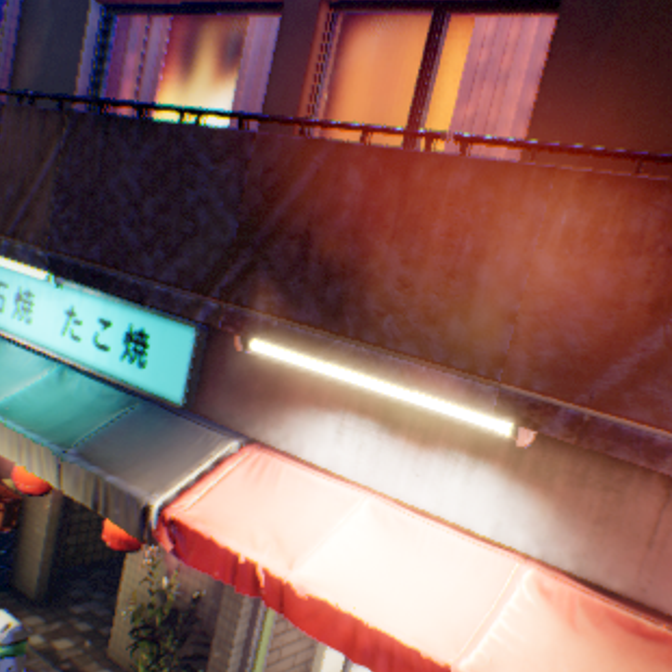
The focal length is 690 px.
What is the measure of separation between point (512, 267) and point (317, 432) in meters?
2.53

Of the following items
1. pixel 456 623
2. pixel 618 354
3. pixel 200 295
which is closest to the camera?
pixel 618 354

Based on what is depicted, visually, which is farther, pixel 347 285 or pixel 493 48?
pixel 493 48

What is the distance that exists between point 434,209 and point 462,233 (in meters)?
0.22

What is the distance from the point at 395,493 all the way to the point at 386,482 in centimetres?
11

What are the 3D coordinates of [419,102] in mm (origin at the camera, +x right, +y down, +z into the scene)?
(678, -1761, 5574)

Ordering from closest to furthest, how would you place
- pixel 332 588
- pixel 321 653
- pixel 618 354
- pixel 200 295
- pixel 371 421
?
pixel 618 354 < pixel 332 588 < pixel 200 295 < pixel 371 421 < pixel 321 653

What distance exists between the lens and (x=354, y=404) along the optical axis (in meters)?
5.22

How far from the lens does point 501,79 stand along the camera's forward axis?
5.40 meters

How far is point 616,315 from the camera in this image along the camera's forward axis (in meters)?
3.01

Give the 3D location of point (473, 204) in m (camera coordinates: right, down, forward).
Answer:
(0.71, -0.64, 3.53)

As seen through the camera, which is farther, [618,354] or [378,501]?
[378,501]

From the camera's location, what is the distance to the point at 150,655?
687cm

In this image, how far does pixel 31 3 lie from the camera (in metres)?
8.83

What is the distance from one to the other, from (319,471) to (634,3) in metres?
3.85

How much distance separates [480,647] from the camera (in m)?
3.73

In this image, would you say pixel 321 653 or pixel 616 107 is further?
pixel 321 653

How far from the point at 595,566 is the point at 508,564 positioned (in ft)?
1.79

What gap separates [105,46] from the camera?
8.16 metres

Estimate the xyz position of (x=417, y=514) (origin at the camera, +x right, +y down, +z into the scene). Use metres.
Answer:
(0.59, 1.28, 4.78)

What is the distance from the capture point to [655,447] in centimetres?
286

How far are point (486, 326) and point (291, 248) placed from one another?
1.39m

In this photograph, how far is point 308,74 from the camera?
20.4 ft
